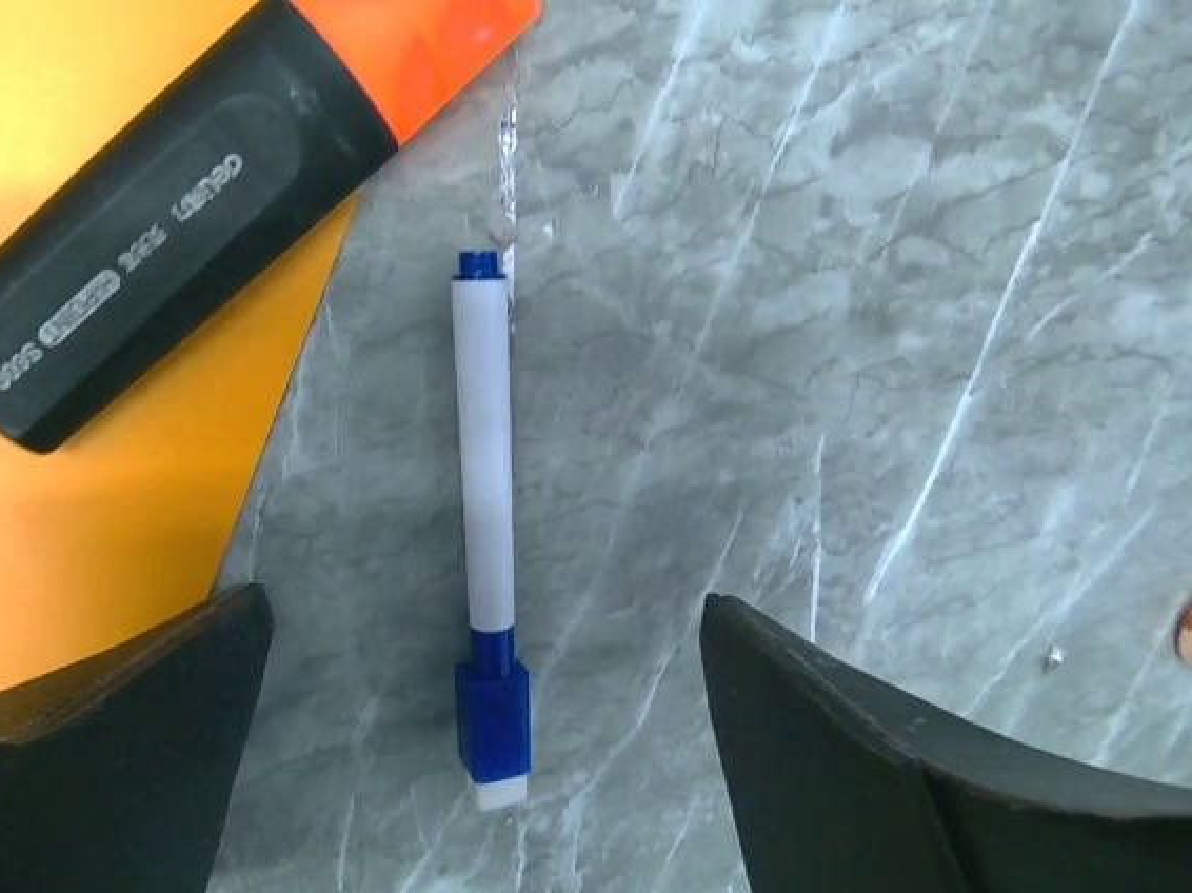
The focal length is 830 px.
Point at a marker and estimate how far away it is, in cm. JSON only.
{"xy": [491, 679], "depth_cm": 16.5}
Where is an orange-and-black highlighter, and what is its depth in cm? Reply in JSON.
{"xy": [314, 89], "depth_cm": 11.7}
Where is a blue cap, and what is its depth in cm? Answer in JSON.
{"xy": [479, 264], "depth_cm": 14.4}
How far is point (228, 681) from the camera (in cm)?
13.1
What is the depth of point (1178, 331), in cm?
22.5
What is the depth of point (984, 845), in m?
0.060
